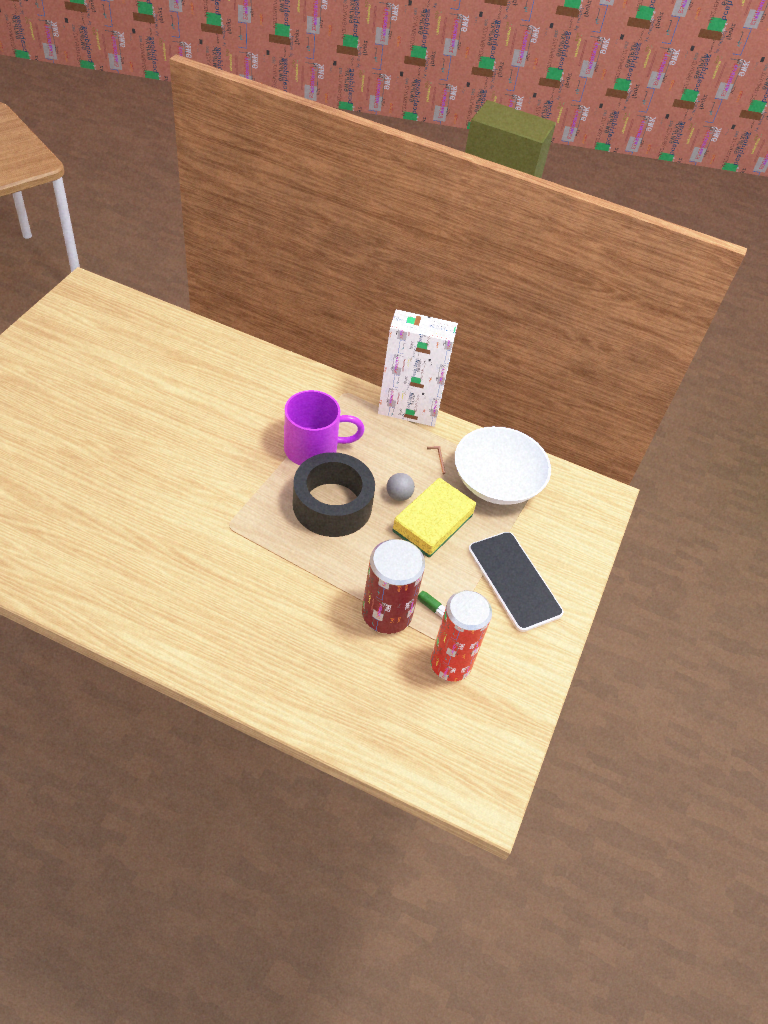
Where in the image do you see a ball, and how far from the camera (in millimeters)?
(400, 486), 1246 millimeters

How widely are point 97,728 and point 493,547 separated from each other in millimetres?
1185

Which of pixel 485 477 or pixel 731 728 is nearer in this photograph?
pixel 485 477

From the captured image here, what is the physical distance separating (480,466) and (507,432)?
0.064 meters

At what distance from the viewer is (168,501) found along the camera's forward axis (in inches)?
48.66

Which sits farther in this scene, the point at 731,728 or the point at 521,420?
the point at 731,728

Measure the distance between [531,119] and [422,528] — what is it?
78.89 inches

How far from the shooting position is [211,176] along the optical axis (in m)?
1.686

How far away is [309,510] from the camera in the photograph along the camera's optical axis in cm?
119.5

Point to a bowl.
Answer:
(502, 465)

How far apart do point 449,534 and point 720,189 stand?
304.4cm

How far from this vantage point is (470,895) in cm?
187.0

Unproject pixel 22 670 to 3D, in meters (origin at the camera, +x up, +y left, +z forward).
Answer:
(-0.364, 0.831, 2.071)

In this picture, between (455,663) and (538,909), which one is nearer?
(455,663)

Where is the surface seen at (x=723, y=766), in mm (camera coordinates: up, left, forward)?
(-595, -794, 2107)

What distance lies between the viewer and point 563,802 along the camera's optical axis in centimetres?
201.3

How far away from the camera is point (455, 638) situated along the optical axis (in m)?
1.030

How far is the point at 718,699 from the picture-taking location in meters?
2.214

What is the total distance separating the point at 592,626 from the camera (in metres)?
2.306
